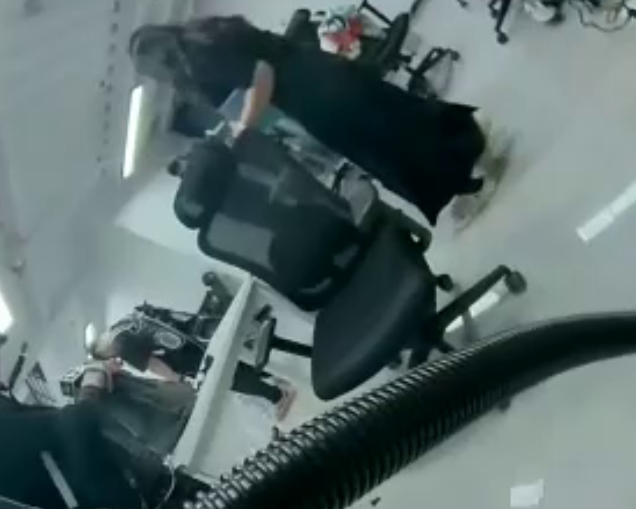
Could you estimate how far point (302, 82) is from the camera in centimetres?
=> 131 centimeters.
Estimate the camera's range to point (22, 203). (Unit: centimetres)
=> 250 centimeters.
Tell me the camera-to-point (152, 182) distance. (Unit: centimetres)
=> 428 centimeters.
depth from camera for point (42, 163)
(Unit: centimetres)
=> 271 centimeters.
